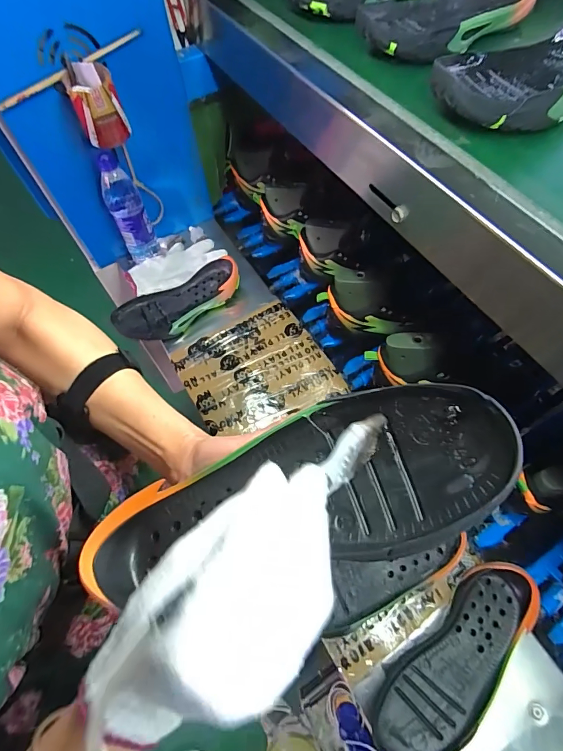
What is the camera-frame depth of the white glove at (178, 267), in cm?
81.4
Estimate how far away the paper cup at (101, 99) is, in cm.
58.5
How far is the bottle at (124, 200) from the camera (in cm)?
74.1
